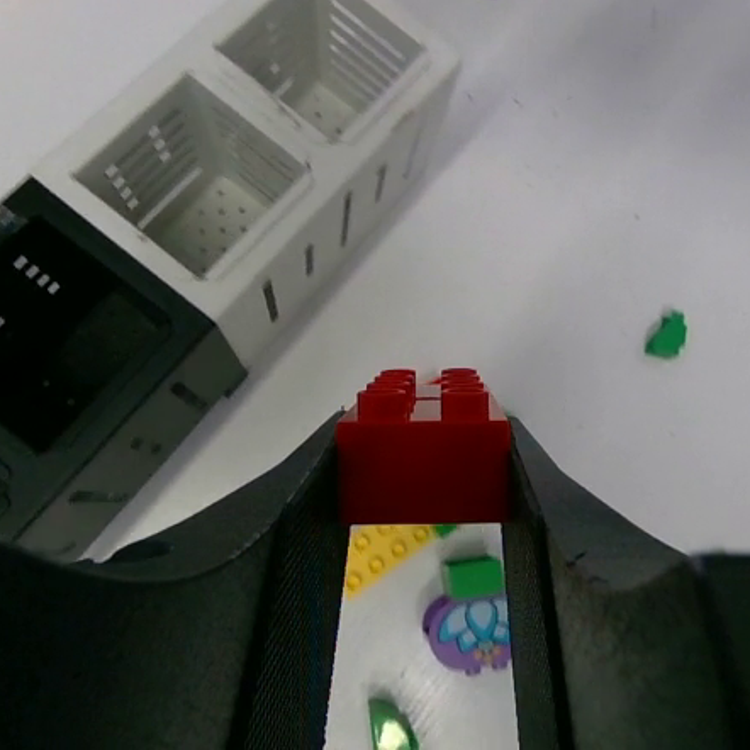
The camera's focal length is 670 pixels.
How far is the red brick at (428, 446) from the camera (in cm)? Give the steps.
Real size ≈ 3.2 cm
Edges: (337, 449), (510, 444)
Size in pixels = √((510 − 337)² + (449 − 444)²) = 173 px
Depth = focal length × real size / size in pixels = 670 × 3.2 / 173 = 12.4 cm
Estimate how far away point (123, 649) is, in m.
0.051
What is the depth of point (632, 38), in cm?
53.0
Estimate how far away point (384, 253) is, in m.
0.452
